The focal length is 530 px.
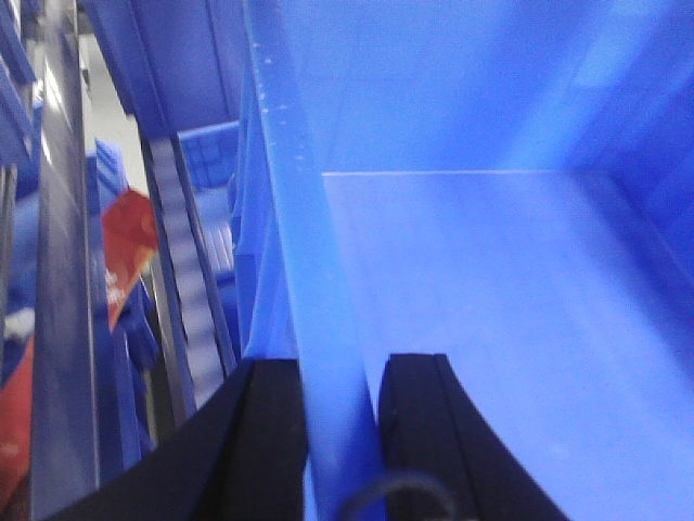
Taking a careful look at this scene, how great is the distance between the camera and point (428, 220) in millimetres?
353

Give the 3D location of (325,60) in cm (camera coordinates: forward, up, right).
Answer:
(27.2, 9.0, -0.5)

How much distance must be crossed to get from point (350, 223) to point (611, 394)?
0.588 feet

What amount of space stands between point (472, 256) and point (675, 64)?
17.3cm

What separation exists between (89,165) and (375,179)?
298 millimetres

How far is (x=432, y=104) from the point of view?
0.322 meters

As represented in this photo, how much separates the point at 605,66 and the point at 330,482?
1.045ft

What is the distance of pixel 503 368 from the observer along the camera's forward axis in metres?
0.299

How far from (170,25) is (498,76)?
11.79 inches

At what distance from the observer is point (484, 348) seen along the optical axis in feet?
1.001

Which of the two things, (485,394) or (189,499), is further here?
(485,394)

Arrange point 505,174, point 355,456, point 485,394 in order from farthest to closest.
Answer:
1. point 505,174
2. point 485,394
3. point 355,456

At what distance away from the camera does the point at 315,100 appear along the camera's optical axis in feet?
0.972

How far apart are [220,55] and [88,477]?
0.371m

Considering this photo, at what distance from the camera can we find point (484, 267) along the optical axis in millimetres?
340

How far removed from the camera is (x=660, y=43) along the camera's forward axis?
0.318 metres

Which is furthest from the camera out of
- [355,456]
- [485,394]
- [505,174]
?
[505,174]

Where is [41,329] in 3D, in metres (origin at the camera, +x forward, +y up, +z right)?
(0.363, -0.063, -0.200)

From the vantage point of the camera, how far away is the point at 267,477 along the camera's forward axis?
0.258 feet

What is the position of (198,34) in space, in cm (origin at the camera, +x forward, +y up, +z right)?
(47.9, 18.2, -12.3)

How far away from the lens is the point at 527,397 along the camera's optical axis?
0.290 metres

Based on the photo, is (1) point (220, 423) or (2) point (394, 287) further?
(2) point (394, 287)

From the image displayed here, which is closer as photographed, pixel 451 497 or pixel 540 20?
pixel 451 497
